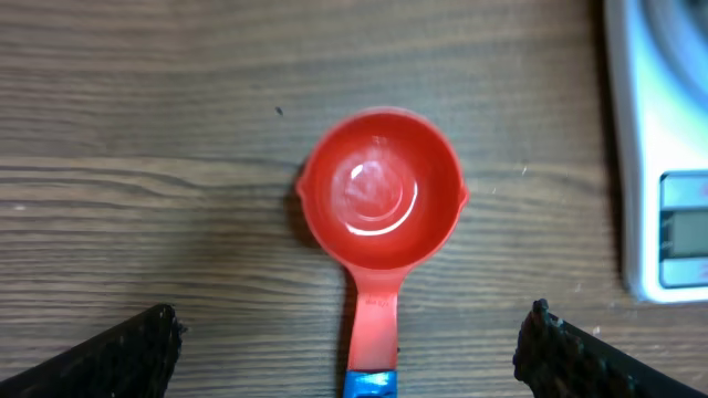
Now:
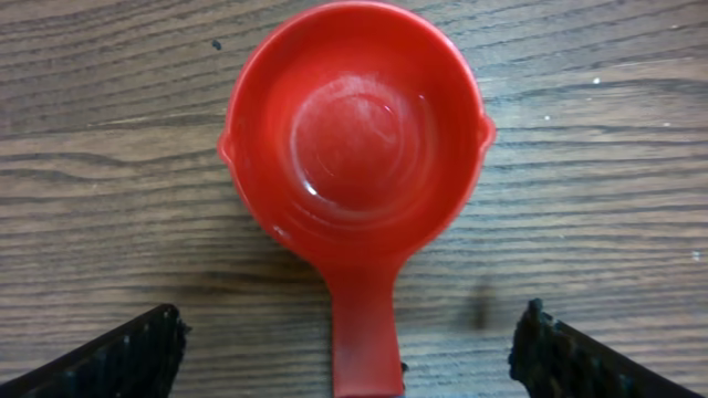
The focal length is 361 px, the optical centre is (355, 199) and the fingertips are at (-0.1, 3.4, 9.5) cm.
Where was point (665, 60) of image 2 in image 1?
[563, 163]
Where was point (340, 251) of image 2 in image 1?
[366, 263]
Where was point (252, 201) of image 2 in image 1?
[314, 225]
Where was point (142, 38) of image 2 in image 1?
[223, 98]
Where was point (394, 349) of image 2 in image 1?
[395, 335]
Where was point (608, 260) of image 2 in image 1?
[528, 287]
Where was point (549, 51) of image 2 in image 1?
[496, 148]
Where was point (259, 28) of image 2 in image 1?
[310, 105]
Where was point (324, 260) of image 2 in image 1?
[355, 268]
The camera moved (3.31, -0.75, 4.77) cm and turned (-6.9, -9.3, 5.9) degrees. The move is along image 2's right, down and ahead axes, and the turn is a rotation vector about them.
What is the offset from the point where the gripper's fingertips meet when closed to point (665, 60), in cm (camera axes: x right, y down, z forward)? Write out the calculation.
Match in image 1: (563, 163)
Lens distortion: small, but the point shifts too little to triangulate reliably
Depth ≈ 11.4 cm
Right of the camera ≈ 9.9 cm
Down from the camera ≈ -4.5 cm
From the fingertips = (right, down, depth) - fingertips = (9.9, -4.5, 11.4) - (-0.1, 3.4, 9.5) = (10.0, -7.9, 1.9) cm
Between the fingers? no
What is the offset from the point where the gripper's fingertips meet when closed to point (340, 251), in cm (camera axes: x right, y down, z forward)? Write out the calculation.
Match in image 1: (366, 263)
Lens distortion: small
Corrected for the turn = (366, 263) rotated by (6.9, 9.3, -5.9) degrees = (429, 215)
Parallax in x = 429 - 340 = 89 px
Pixels from centre = 429 - 355 = 74 px
Depth = (focal length × move right - pixels from centre × move ahead) / parallax = (361 × 3.31 - 74 × 4.77) / 89 = (1194.91 - 352.98) / 89 = 841.93 / 89 = 9.5 cm
Right of the camera = (x - centre x) × depth / focal length = (340 - 355) × 9.5 / 361 = -0.4 cm
Down from the camera = (y - centre y) × depth / focal length = (251 - 199) × 9.5 / 361 = 1.4 cm
From the fingertips = (right, down, depth) - fingertips = (-0.4, 1.4, 9.5) - (-0.1, 3.4, 9.5) = (-0.3, -2.0, 0.0) cm
Between the fingers? no
